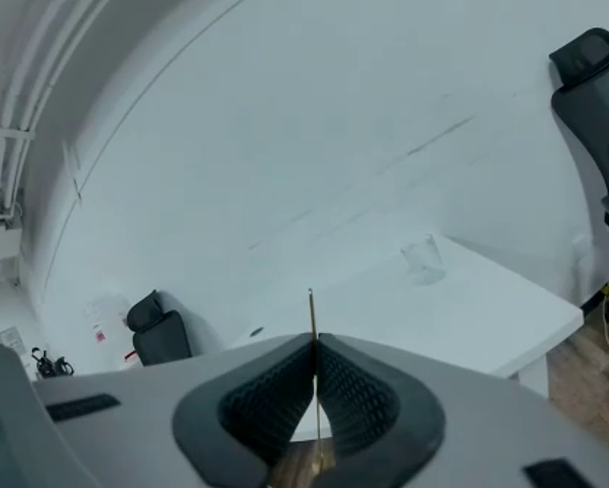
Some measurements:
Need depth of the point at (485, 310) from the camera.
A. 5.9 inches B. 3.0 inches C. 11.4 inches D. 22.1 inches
C

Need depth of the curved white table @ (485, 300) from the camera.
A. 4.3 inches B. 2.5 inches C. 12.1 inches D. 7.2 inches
C

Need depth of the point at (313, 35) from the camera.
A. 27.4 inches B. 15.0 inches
A

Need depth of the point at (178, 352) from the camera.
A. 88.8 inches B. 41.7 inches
B

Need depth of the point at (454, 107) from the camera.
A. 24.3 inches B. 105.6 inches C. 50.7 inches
A

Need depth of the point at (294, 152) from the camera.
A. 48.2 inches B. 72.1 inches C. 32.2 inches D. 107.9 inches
C

